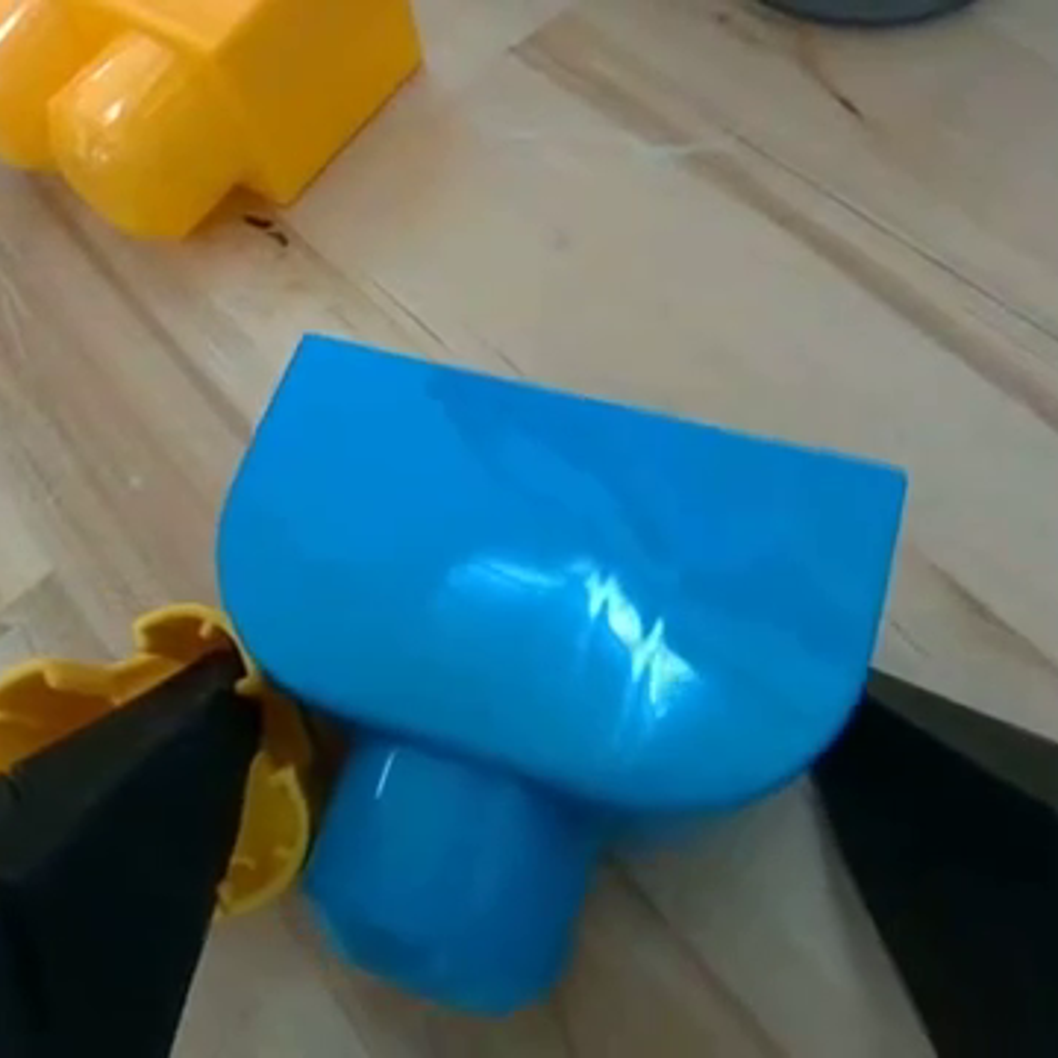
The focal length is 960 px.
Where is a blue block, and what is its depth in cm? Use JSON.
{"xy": [565, 662], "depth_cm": 8.0}
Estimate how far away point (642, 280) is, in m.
0.140
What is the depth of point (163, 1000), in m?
0.082
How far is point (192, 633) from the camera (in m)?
0.108
